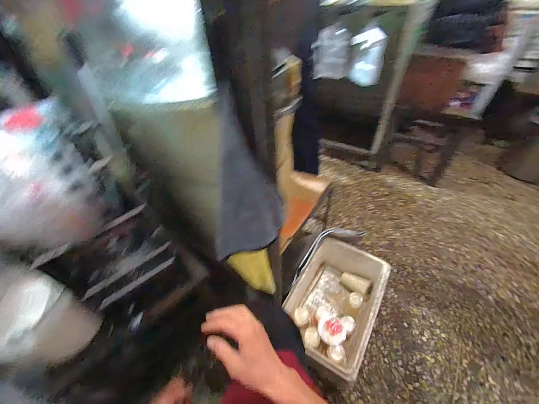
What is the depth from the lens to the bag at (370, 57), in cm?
123.7
